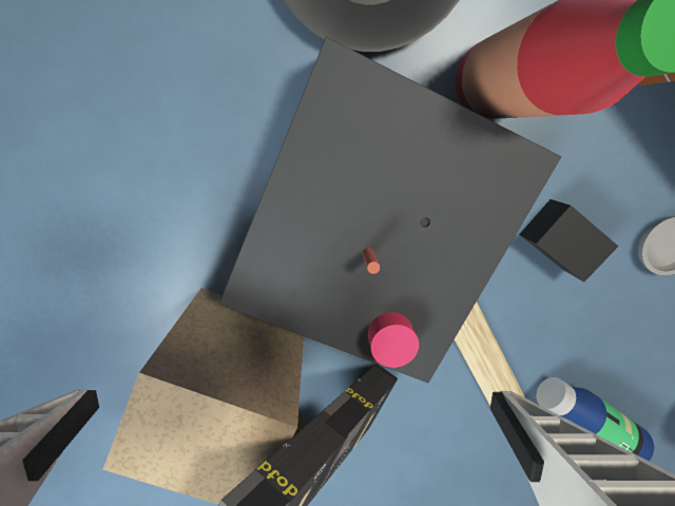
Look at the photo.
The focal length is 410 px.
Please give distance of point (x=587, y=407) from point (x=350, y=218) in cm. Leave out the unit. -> 27.6
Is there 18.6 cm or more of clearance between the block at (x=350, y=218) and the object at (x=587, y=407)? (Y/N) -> N
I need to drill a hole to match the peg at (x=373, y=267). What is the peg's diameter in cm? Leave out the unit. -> 0.8
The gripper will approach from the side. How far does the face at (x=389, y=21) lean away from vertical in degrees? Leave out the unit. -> 68
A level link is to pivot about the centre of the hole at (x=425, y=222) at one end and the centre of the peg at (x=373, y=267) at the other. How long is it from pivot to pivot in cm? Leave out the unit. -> 4.3
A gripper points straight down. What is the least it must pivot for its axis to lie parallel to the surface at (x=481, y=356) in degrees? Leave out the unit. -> 90
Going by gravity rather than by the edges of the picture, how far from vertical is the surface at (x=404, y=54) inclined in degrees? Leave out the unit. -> 90
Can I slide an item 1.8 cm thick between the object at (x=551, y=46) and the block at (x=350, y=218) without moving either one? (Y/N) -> N
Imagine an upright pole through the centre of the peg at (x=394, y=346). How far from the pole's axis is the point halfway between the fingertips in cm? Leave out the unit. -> 8.9
